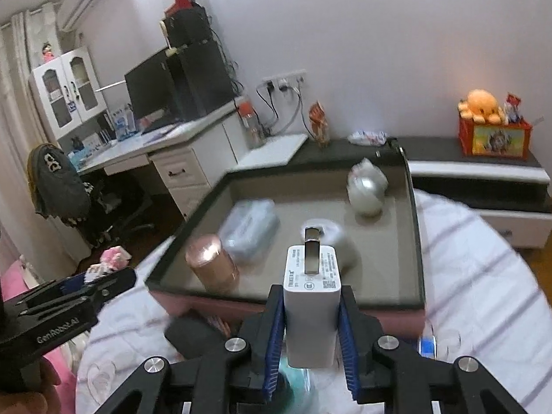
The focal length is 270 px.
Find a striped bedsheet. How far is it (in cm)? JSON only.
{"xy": [480, 277], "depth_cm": 22.5}
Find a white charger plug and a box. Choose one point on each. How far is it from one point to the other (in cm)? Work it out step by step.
White charger plug: pixel (312, 307), depth: about 10.6 cm
Box: pixel (288, 307), depth: about 10.7 cm
Gap in the image plane: about 1.0 cm
Depth gap = 10.7 - 10.6 = 0.1 cm
Straight-line distance = sqrt(gap in the image plane^2 + depth gap^2) = sqrt(1.0^2 + 0.1^2) = 1.0 cm
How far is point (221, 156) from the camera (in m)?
1.22
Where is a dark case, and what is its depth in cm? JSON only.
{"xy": [194, 336], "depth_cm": 21.1}
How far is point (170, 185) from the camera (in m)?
1.21
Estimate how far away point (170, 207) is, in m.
2.09
